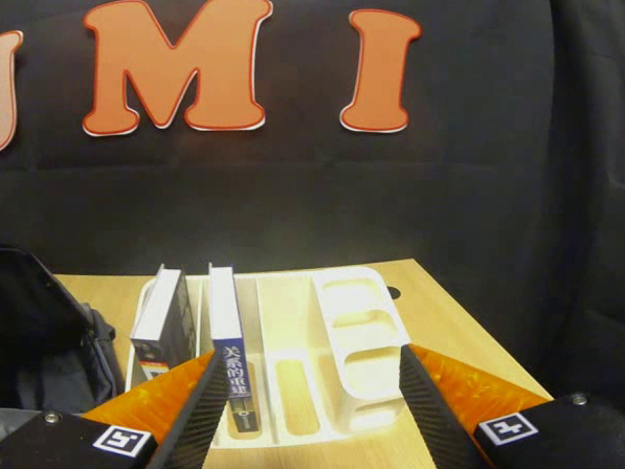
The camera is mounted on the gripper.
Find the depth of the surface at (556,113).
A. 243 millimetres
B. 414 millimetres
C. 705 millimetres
C.
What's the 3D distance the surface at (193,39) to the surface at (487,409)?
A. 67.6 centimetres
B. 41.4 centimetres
A.
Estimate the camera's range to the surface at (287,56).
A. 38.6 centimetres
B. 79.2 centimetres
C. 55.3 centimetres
C.
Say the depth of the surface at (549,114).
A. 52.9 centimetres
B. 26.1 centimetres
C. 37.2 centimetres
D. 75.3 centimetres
D.
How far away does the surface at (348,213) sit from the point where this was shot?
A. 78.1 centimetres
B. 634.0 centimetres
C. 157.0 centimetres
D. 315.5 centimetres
A.
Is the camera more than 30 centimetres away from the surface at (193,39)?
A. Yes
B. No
A.
